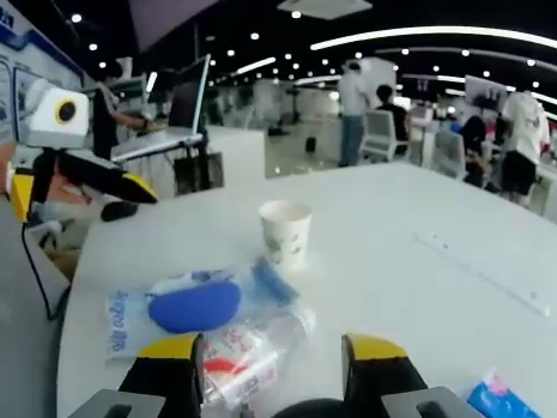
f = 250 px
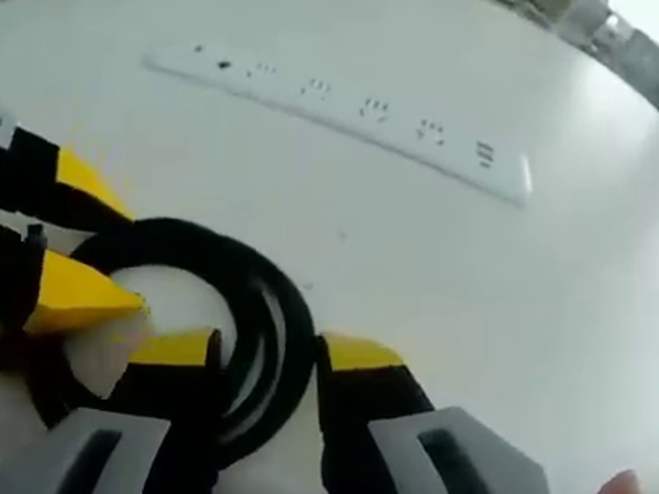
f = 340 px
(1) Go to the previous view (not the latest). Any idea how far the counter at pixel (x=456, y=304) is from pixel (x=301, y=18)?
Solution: 479.5 centimeters
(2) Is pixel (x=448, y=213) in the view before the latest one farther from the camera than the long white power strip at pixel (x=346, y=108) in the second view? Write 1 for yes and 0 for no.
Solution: 1
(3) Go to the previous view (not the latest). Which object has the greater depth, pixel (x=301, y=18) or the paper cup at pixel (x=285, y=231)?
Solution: Pixel (x=301, y=18)
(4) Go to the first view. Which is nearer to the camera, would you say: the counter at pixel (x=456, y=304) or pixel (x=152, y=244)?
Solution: The counter at pixel (x=456, y=304)
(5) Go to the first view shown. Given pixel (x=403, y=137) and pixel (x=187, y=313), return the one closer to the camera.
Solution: Pixel (x=187, y=313)
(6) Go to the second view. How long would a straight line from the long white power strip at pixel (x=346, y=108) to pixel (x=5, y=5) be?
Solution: 57.8 centimeters
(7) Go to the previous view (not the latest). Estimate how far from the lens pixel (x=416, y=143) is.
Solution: 317.4 centimeters
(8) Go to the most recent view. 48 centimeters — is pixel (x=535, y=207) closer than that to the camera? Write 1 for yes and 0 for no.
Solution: 1
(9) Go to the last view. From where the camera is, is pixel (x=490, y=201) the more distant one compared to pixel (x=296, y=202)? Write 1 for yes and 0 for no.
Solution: 1
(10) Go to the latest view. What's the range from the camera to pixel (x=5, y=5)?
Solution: 25.3 centimeters
